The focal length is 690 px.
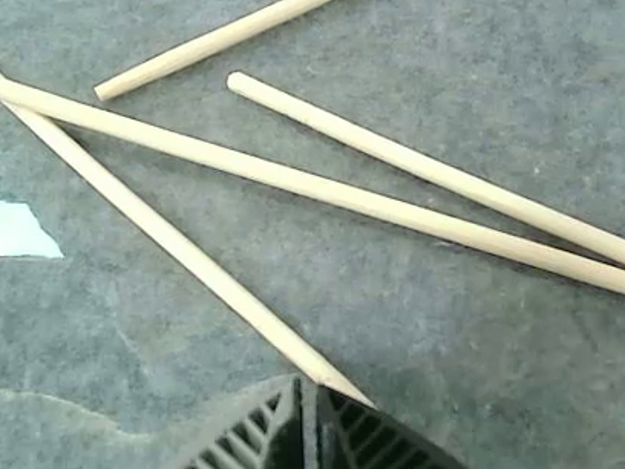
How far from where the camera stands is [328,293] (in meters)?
0.171

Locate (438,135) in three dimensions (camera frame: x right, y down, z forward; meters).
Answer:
(0.034, -0.027, 0.189)

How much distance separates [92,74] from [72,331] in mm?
76

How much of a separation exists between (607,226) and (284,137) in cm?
8.9

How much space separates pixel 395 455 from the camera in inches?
4.09

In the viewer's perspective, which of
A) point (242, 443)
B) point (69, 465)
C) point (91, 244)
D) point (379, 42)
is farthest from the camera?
point (379, 42)

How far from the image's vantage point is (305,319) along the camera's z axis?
168 millimetres

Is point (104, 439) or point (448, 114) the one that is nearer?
point (104, 439)

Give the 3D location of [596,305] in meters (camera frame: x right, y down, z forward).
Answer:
(0.070, 0.017, 0.166)

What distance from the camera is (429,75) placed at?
0.197 meters

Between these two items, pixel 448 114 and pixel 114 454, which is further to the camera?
pixel 448 114

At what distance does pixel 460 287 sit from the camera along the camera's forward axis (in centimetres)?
16.9

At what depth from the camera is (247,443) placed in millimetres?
109

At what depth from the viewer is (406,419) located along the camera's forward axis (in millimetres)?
157

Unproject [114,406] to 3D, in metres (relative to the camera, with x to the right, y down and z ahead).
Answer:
(-0.046, 0.040, 0.161)

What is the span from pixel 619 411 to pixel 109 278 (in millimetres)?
127

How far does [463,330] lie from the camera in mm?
165

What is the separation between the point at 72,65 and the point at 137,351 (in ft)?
0.289

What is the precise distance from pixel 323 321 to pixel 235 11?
3.91 inches

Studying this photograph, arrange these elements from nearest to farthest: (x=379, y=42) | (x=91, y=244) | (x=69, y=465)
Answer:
1. (x=69, y=465)
2. (x=91, y=244)
3. (x=379, y=42)

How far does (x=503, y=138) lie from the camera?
18.8cm

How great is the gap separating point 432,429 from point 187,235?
0.257 ft

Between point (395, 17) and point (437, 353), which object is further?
point (395, 17)
